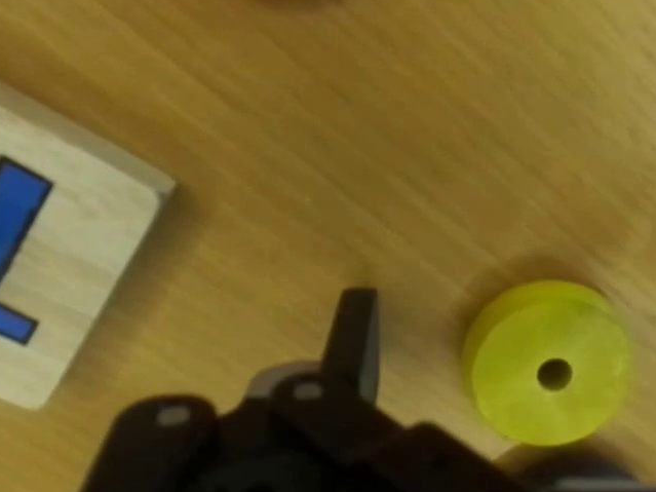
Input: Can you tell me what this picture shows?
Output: A close view of a wood-grain surface with a round object that has a hole in its middle, part of a pale wooden block with printed shapes, and a dark gripper at the bottom edge.
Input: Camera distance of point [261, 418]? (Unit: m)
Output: 0.119
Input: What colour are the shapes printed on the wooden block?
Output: Blue with dark outlines
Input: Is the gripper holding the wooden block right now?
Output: No, the block is lying on the surface, clear of the gripper.
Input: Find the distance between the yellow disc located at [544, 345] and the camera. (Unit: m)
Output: 0.154
